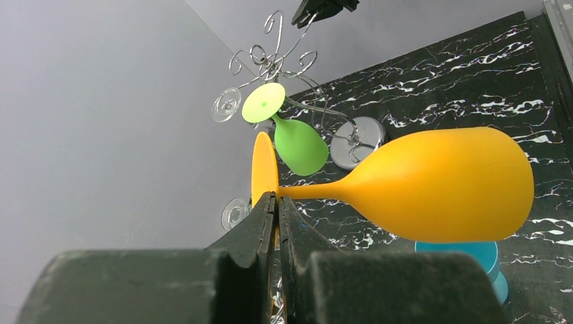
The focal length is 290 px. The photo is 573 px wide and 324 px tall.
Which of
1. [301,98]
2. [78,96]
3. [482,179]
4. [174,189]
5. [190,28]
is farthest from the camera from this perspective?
[301,98]

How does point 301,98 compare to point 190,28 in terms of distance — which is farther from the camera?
point 301,98

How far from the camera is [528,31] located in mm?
608

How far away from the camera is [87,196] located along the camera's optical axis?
0.564 meters

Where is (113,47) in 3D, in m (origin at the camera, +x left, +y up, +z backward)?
(0.374, 0.261, -0.644)

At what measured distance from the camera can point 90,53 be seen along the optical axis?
23.87 inches

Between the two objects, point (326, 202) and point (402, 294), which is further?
point (326, 202)

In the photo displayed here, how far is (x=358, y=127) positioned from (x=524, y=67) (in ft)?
1.136

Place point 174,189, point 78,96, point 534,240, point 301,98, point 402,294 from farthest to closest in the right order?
point 301,98 > point 174,189 > point 78,96 > point 534,240 > point 402,294

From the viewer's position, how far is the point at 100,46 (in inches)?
24.53

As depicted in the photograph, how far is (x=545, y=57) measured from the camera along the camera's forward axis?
1.841 ft

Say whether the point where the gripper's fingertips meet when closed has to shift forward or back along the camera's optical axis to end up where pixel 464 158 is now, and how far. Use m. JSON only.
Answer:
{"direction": "forward", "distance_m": 0.021}

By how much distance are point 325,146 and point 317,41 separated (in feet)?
1.352

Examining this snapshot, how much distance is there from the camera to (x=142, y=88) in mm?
689

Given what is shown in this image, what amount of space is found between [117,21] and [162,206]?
438 millimetres

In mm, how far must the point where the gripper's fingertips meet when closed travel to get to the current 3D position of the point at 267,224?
48

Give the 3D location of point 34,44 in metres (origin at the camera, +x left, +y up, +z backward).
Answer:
(0.454, 0.222, -0.530)

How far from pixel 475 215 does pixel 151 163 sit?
656mm

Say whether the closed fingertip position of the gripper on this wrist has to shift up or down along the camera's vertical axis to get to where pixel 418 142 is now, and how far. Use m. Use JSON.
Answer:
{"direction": "up", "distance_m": 0.032}

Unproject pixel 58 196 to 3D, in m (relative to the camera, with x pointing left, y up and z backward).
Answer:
(0.408, -0.057, -0.529)

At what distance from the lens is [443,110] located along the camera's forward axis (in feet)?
2.079

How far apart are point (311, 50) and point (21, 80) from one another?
0.675 metres

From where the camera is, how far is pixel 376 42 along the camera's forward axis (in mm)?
787

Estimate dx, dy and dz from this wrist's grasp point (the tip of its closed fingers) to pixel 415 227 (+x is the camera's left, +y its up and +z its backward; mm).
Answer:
(-87, -22, -34)

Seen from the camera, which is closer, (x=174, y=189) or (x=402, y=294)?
(x=402, y=294)

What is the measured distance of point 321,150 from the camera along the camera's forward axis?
1.807 feet

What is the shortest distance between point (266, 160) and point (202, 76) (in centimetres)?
74.3
